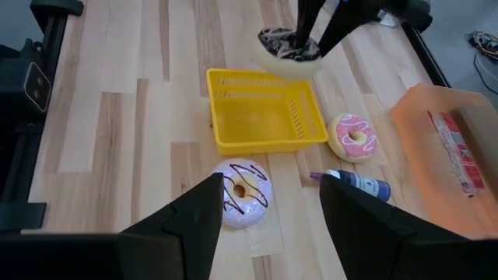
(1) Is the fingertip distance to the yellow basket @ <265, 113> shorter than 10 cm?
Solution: no
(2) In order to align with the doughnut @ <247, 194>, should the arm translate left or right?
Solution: Left, that's it.
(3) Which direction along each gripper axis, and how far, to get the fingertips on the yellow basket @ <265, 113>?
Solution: Shift 0.015 m to the right, 0.043 m down and 0.295 m forward.
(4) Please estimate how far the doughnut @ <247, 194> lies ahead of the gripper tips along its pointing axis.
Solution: 0.171 m ahead.
